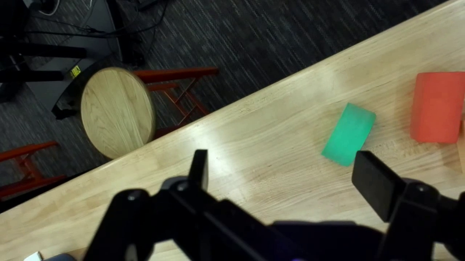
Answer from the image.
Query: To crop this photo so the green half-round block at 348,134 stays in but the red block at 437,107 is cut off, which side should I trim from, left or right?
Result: Right
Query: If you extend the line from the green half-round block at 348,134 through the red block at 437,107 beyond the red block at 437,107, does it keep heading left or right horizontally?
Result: Right
